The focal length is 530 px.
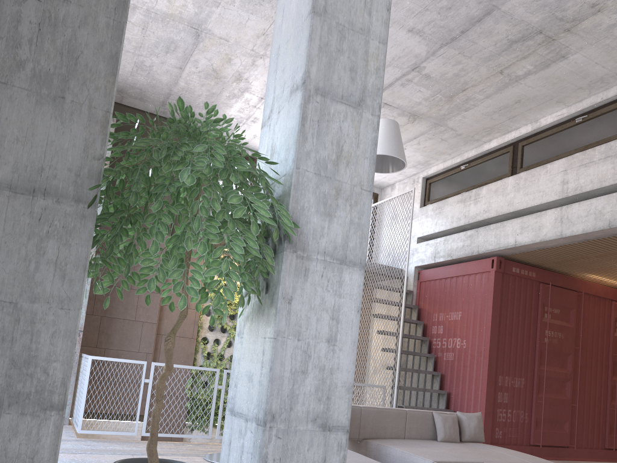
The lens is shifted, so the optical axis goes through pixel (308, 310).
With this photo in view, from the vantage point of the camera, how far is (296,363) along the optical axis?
2210mm

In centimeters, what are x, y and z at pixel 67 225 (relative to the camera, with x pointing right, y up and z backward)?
(-84, 30, -184)

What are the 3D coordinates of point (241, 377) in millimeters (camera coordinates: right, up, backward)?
(-311, -305, -2449)

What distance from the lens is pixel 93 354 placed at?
27.2ft

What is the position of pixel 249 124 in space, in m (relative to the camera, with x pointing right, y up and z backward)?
(-1.01, 3.16, -8.95)

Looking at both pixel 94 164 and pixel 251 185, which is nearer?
pixel 94 164

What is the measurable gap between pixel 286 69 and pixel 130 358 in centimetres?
692

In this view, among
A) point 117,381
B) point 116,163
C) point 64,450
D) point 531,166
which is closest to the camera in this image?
point 116,163

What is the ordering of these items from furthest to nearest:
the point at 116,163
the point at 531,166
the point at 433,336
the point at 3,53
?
1. the point at 433,336
2. the point at 531,166
3. the point at 116,163
4. the point at 3,53

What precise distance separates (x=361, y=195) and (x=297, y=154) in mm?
354

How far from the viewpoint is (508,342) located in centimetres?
833

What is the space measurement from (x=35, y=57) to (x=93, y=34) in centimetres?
23

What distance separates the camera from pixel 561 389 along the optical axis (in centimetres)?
881

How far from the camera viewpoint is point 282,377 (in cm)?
218

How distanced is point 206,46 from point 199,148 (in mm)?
5688

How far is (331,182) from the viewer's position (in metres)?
2.33

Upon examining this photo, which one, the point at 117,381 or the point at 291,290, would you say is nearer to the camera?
the point at 291,290

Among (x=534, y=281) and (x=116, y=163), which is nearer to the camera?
(x=116, y=163)

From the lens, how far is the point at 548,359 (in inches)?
343

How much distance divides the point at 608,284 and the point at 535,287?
1977 mm

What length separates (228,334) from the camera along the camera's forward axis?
31.5ft

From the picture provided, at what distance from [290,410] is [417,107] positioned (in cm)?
679

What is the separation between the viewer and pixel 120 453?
5.80 metres
